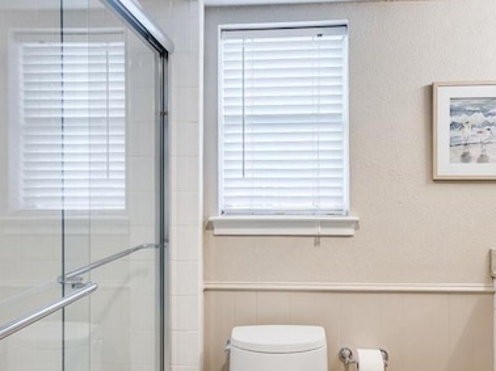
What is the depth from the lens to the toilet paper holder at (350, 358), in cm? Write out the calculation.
Opposite edges: (338, 355), (388, 356)
Real size across the view ≈ 23.4 cm
Apparent size = √((388 - 338)² + (356 - 355)²) = 50 px
Focal length ≈ 390 px
Depth = focal length × real size / apparent size = 390 × 23.4 / 50 = 182.5 cm
